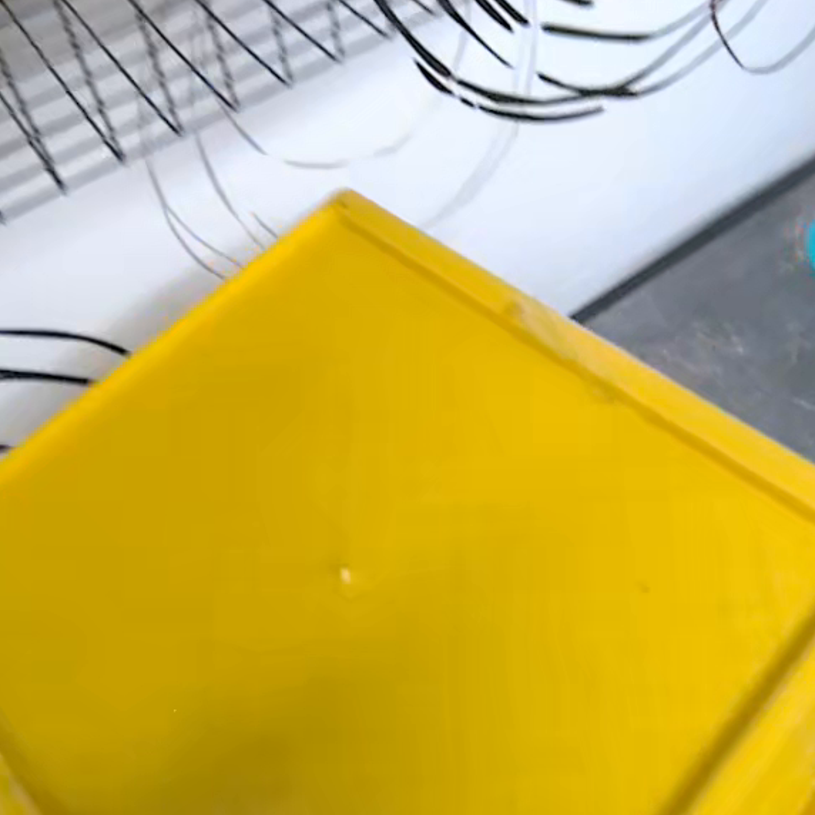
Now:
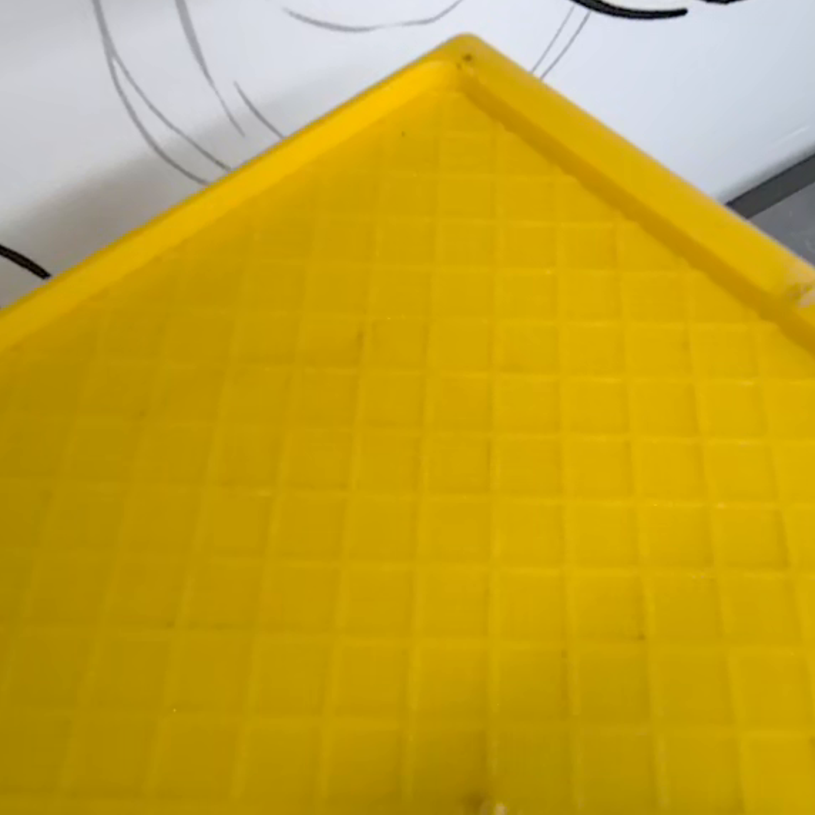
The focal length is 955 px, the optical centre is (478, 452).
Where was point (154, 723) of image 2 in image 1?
[157, 563]
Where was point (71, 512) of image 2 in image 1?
[122, 474]
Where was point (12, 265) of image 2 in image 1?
[113, 354]
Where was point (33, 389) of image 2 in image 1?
[104, 417]
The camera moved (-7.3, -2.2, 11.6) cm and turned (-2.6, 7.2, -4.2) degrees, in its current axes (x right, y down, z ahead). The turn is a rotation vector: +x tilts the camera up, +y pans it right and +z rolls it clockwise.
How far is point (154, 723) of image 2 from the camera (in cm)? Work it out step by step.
In image 1: (157, 563)
Lens distortion: small, but non-square pixels can throw off triangulation
Estimated depth: about 11.4 cm
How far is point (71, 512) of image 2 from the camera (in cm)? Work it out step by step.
In image 1: (122, 474)
Lens distortion: small
Corrected for the turn = (122, 474) rotated by (2.6, -7.2, 4.2) degrees = (-21, 398)
Shift in y = 398 - 512 = -114 px
Pixels from centre = 398 - 452 = -54 px
Depth = (focal length * move down - pixels from centre * move ahead) / shift = (955 * (-2.2) - (-54) * 11.6) / (-114) = (-2101 - (-626.4)) / (-114) = -1474.6 / (-114) = 12.9 cm
